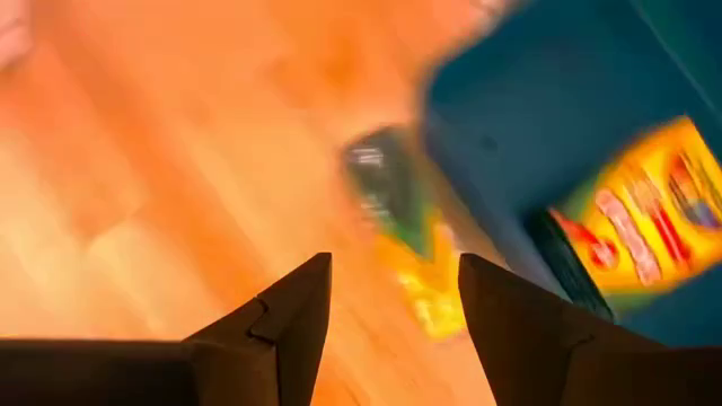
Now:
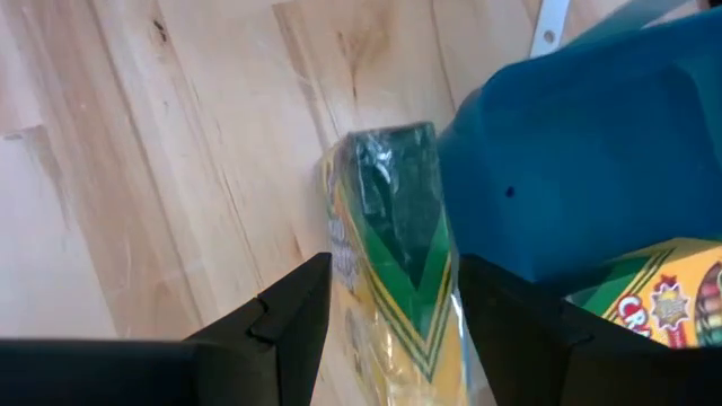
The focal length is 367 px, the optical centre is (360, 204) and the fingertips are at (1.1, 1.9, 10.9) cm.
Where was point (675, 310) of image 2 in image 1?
[650, 195]
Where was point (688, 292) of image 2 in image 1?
[659, 178]
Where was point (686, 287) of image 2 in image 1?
[655, 174]
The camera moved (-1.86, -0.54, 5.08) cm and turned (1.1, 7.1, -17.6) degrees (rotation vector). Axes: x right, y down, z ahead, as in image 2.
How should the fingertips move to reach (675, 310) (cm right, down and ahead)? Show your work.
Match in image 1: (650, 195)
Lens distortion: small
With the camera's turn undone = (650, 195) rotated by (-1.1, -7.1, 17.6) degrees = (573, 277)
Parallax in x = 573 − 675 = -102 px
Pixels from centre = 573 − 360 = 213 px
Depth = (focal length × move right − pixels from centre × move ahead) / parallax = (367 × (-1.86) − 213 × 5.08) / (-102) = (-682.62 − 1082.04) / (-102) = -1764.66 / (-102) = 17.3 cm
Right of the camera ≈ 15.0 cm
Down from the camera ≈ 5.1 cm
Offset = (right, down, depth) − fingertips = (15.0, 5.1, 17.3) − (1.1, 1.9, 10.9) = (13.9, 3.2, 6.4) cm
Would the fingertips close on that exact spot? no
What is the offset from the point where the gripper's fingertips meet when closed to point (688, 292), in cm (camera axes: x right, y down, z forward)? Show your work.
Match in image 1: (659, 178)
Lens distortion: small
With the camera's turn undone = (659, 178) rotated by (-1.1, -7.1, 17.6) degrees = (584, 264)
Parallax in x = 584 − 688 = -104 px
Pixels from centre = 584 − 360 = 224 px
Depth = (focal length × move right − pixels from centre × move ahead) / parallax = (367 × (-1.86) − 224 × 5.08) / (-104) = (-682.62 − 1137.92) / (-104) = -1820.54 / (-104) = 17.5 cm
Right of the camera ≈ 15.8 cm
Down from the camera ≈ 4.3 cm
Offset = (right, down, depth) − fingertips = (15.8, 4.3, 17.5) − (1.1, 1.9, 10.9) = (14.7, 2.4, 6.6) cm
Would the fingertips close on that exact spot? no
